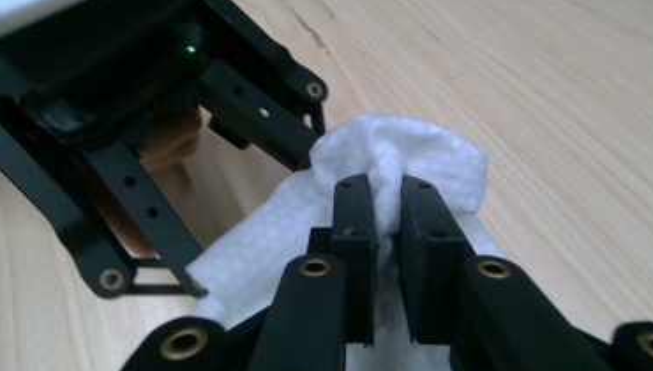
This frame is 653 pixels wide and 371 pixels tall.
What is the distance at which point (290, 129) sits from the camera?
0.128 m

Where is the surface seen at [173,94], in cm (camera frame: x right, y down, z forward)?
(-4.6, -2.7, 11.7)

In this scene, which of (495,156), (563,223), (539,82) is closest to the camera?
(563,223)

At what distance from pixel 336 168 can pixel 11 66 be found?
0.072 meters

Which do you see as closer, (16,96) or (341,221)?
(341,221)

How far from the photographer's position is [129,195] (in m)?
0.108

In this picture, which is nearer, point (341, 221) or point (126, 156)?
point (341, 221)

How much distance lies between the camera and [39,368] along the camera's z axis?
156mm

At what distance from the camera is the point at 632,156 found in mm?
218

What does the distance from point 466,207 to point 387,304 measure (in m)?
0.033

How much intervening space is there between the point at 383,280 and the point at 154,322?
0.120 m

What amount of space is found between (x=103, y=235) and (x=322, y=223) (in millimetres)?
61

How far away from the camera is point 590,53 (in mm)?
273

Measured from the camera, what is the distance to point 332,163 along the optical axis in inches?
3.58

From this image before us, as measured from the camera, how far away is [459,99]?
0.800ft

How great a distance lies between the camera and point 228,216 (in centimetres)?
19.5

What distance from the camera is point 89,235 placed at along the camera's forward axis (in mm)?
103

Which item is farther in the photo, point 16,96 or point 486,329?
point 16,96

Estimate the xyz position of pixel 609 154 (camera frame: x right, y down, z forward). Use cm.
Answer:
(16.8, -1.8, 21.9)

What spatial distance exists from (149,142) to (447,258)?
11.6 centimetres

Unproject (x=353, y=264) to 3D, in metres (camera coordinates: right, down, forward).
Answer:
(0.005, 0.014, 0.070)

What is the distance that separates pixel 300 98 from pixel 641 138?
22.4 centimetres

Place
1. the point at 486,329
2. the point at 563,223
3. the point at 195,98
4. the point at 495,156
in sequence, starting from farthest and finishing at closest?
the point at 495,156
the point at 563,223
the point at 195,98
the point at 486,329
